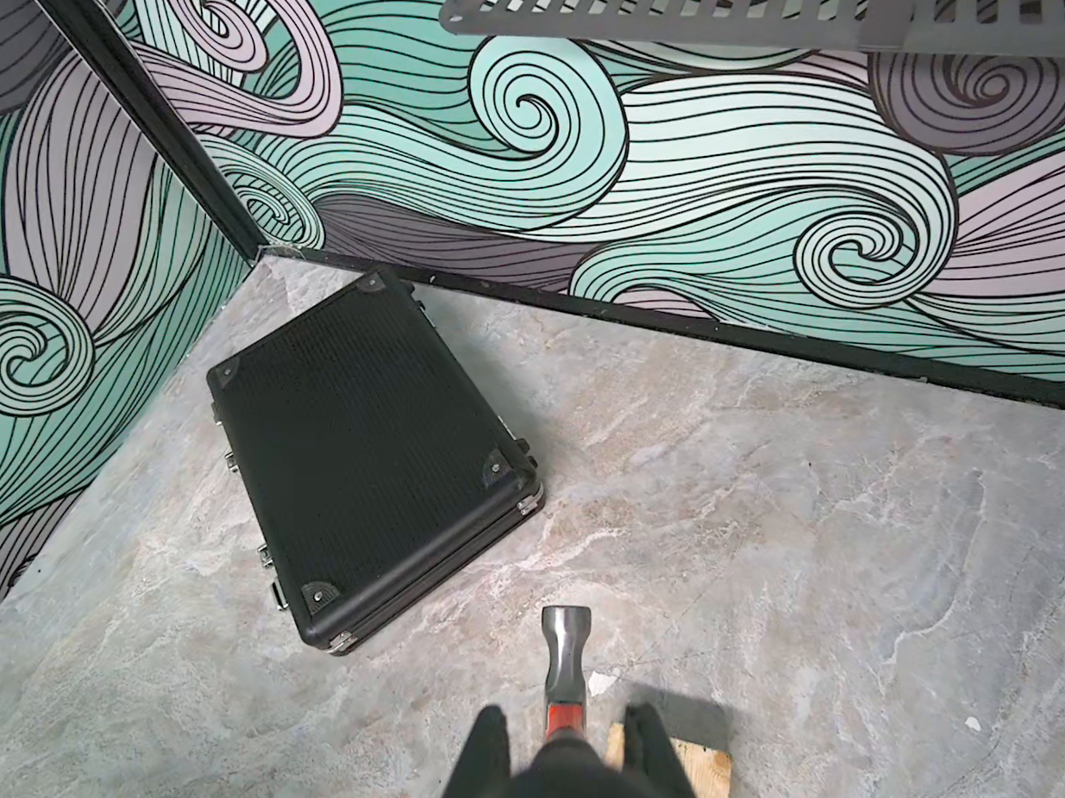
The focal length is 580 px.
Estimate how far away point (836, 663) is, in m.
0.417
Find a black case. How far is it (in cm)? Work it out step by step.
Pixel: (390, 476)
Endpoints: (260, 524), (465, 374)
Apparent size = √((465 − 260)² + (524 − 374)²) = 254 px
True size ≈ 20.5 cm
Depth = focal length × true size / apparent size = 580 × 20.5 / 254 = 46.8 cm
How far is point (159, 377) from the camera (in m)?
0.719
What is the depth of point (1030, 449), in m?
0.475
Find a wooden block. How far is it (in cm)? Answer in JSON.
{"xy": [706, 763], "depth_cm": 36.2}
